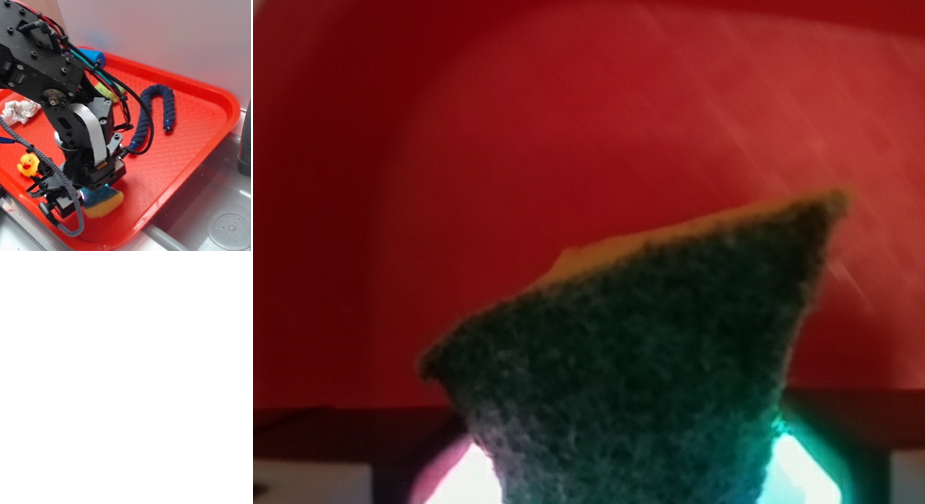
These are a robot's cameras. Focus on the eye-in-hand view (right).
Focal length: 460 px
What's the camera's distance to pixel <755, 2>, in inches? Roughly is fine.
Depth: 3 in.
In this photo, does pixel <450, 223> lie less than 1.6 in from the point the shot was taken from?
Nope.
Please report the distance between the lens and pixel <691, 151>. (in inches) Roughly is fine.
Estimated at 3 in.
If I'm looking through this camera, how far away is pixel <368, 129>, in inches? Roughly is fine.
That's 3 in.
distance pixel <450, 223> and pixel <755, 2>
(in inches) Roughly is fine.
That's roughly 2 in.
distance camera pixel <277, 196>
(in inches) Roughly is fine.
The depth is 3 in.
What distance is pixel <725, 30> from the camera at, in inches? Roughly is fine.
It's 3 in away.
